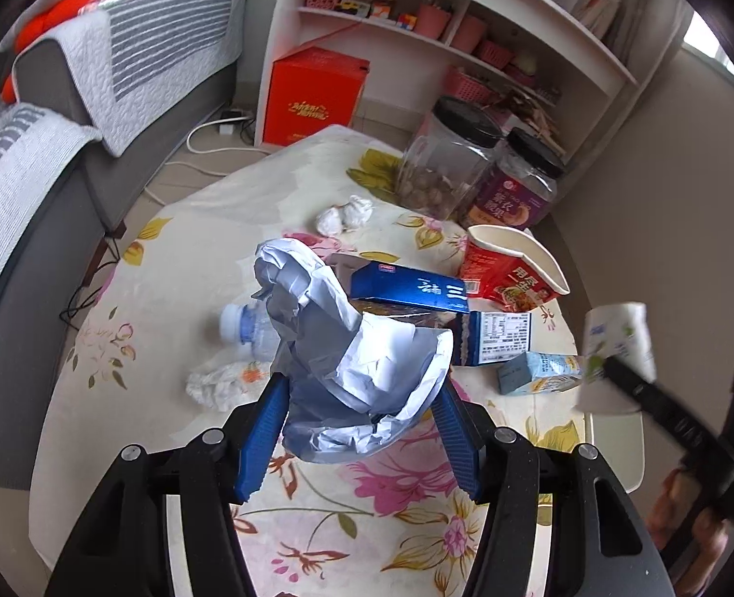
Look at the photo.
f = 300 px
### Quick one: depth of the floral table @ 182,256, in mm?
269 mm

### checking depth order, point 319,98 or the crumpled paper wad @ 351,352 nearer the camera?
the crumpled paper wad @ 351,352

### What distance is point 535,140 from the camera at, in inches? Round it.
13 in

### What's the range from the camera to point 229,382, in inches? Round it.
8 in

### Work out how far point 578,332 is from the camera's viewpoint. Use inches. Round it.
31 in

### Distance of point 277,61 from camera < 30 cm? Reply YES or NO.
NO

